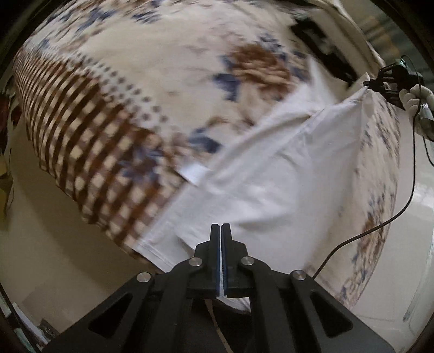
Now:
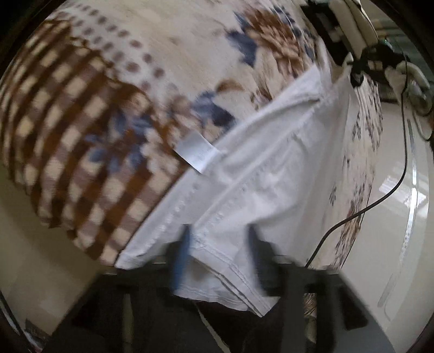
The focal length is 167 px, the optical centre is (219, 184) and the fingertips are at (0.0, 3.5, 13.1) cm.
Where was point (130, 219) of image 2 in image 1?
[146, 215]
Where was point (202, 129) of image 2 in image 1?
[197, 155]
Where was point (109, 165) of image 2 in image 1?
[134, 179]
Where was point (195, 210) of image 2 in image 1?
[192, 212]
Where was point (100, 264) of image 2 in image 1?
[123, 250]
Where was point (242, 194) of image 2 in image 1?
[228, 202]
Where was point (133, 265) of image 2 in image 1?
[147, 251]
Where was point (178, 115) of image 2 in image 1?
[178, 146]
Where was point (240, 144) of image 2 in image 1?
[226, 163]
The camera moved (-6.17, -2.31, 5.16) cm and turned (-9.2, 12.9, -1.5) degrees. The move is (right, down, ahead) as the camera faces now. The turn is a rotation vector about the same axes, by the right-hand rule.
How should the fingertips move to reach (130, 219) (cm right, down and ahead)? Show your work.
In image 1: (146, 215)
Lens distortion: large, but it mostly cancels out here
With the camera's turn undone = (146, 215) rotated by (9.2, -12.9, 1.5) degrees = (97, 187)
Disparity in x = 97 - 130 = -33 px
Pixels from centre = 97 - 219 = -122 px
Depth = (focal length × move right - pixels from centre × move ahead) / disparity = (167 × (-6.17) - (-122) × 5.16) / (-33) = (-1030.39 - (-629.52)) / (-33) = -400.87 / (-33) = 12.1 cm
Right of the camera ≈ -7.2 cm
Down from the camera ≈ 2.9 cm
Offset = (right, down, depth) - fingertips = (-7.2, 2.9, 12.1) - (0.0, 3.5, 13.1) = (-7.2, -0.6, -1.0) cm
Would the fingertips close on that exact spot? no
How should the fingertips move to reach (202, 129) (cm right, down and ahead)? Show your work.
In image 1: (197, 155)
Lens distortion: small
With the camera's turn undone = (197, 155) rotated by (9.2, -12.9, 1.5) degrees = (156, 122)
Disparity in x = 156 - 202 = -46 px
Pixels from centre = 156 - 219 = -63 px
Depth = (focal length × move right - pixels from centre × move ahead) / disparity = (167 × (-6.17) - (-63) × 5.16) / (-46) = (-1030.39 - (-325.08)) / (-46) = -705.31 / (-46) = 15.3 cm
Right of the camera = (x - centre x) × depth / focal length = (202 - 219) × 15.3 / 167 = -1.6 cm
Down from the camera = (y - centre y) × depth / focal length = (129 - 184) × 15.3 / 167 = -5.0 cm
Offset = (right, down, depth) - fingertips = (-1.6, -5.0, 15.3) - (0.0, 3.5, 13.1) = (-1.6, -8.5, 2.2) cm
Would the fingertips close on that exact spot? no
